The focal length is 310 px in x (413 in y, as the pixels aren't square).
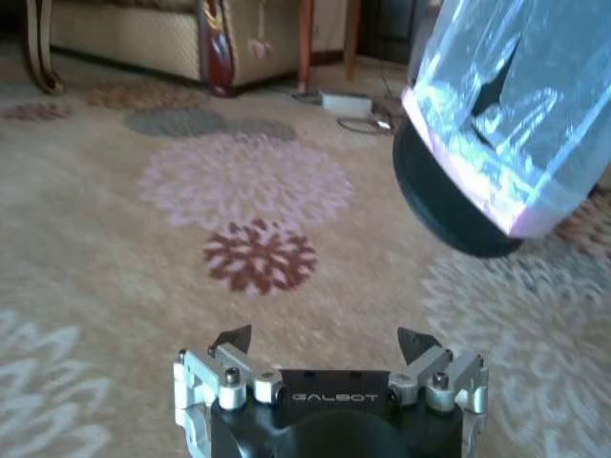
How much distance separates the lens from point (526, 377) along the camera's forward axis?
0.454 metres

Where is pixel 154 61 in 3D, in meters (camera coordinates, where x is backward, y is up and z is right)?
(-1.624, 0.672, -0.815)

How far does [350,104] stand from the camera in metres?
1.573

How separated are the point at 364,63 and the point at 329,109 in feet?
6.795

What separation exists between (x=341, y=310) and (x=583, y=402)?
0.351 meters

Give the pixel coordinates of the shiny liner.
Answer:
(520, 106)

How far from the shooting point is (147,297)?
0.500 metres

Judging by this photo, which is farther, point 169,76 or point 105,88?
point 169,76

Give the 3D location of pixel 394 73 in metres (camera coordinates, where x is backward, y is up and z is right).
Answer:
(-2.976, 1.139, 0.818)

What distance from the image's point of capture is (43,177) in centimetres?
74.6

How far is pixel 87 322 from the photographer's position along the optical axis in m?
0.452

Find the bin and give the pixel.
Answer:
(459, 204)

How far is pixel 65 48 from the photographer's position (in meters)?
1.852

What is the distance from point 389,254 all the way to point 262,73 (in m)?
1.291

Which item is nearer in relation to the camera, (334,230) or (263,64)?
(334,230)

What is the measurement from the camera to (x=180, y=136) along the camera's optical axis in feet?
3.436

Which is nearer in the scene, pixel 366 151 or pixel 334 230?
pixel 334 230

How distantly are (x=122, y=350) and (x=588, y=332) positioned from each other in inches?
29.60

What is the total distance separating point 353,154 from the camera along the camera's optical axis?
1.101 m
